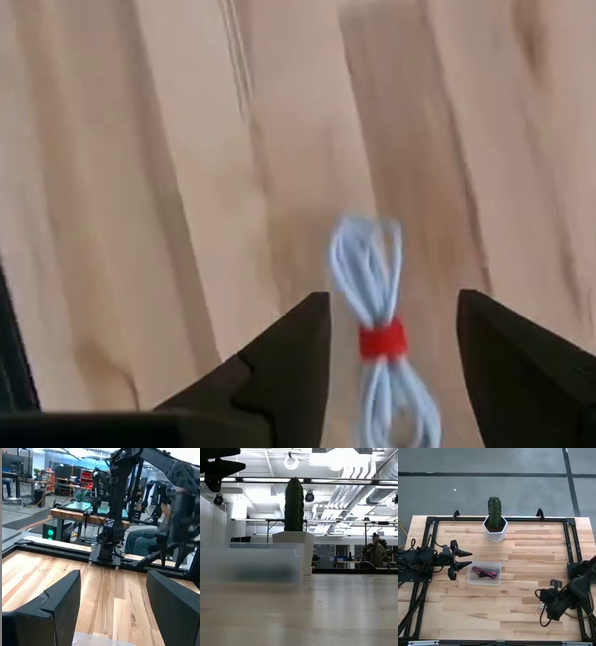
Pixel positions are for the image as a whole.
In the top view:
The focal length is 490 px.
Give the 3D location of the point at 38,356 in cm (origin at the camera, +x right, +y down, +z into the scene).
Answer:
(-13.2, 6.8, 26.4)

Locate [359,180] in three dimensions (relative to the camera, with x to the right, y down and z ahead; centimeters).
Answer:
(2.9, -2.1, 22.7)

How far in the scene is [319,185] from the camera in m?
0.23

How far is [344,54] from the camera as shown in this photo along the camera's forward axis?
0.22 m

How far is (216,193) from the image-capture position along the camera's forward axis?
0.788ft

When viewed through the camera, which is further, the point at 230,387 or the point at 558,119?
the point at 558,119

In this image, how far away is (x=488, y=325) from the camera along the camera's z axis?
82 mm

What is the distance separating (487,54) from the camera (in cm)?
21.2

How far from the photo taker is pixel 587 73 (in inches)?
8.04

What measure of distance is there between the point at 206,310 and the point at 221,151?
78mm

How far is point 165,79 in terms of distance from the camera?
24.1 cm

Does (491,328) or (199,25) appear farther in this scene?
(199,25)

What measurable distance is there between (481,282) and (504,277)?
0.01 metres

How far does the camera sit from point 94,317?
25.7 cm

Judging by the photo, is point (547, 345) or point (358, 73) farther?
point (358, 73)

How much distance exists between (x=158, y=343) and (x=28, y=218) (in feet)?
0.30

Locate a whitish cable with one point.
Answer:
(380,353)

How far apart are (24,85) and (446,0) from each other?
0.21 metres
